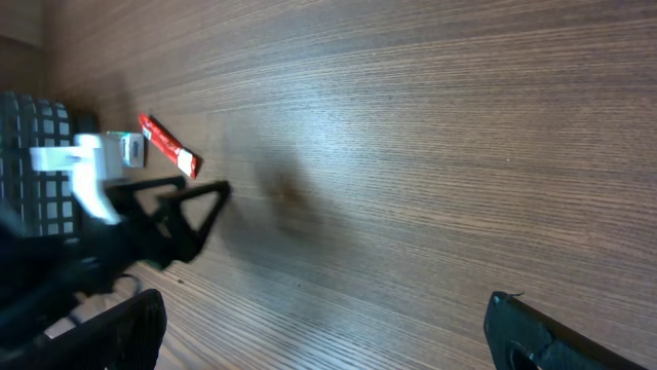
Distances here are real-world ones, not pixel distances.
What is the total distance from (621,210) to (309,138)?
25.3 centimetres

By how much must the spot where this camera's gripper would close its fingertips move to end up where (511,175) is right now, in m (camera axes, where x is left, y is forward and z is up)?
(-0.137, 0.148, 0.042)

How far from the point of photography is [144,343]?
0.278 ft

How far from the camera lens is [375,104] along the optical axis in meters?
0.30

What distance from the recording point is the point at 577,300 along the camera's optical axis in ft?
0.73

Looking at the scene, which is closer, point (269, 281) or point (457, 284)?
point (457, 284)

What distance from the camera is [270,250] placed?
377 millimetres

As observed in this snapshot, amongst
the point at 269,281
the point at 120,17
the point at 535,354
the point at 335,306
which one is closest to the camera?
the point at 535,354

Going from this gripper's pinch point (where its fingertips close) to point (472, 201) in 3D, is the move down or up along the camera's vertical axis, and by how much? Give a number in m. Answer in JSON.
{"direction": "up", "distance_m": 0.021}

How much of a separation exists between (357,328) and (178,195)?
0.21m

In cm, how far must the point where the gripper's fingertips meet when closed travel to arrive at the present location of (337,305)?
25.0

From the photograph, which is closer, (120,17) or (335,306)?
(335,306)

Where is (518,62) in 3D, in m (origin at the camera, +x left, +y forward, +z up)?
(-0.140, 0.238, 0.088)

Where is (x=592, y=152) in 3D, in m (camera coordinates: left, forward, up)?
(-0.176, 0.216, 0.021)

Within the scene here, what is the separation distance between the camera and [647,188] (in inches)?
7.97

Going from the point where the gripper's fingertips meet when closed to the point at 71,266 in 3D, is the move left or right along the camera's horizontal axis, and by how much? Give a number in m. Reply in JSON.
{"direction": "left", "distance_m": 0.204}

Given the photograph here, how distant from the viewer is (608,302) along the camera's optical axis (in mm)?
214

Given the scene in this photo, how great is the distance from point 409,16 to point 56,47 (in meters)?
0.80

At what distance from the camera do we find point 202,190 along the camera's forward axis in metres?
0.32

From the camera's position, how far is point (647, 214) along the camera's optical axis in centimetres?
20.3

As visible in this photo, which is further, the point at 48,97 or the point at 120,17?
the point at 48,97

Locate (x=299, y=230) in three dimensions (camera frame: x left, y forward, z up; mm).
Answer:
(28, 354, -49)

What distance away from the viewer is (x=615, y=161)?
21.0cm

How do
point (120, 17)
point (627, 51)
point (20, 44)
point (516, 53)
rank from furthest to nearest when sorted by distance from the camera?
point (20, 44) → point (120, 17) → point (516, 53) → point (627, 51)

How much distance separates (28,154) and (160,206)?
0.42 m

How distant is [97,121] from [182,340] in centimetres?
42.9

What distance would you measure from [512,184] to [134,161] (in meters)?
0.51
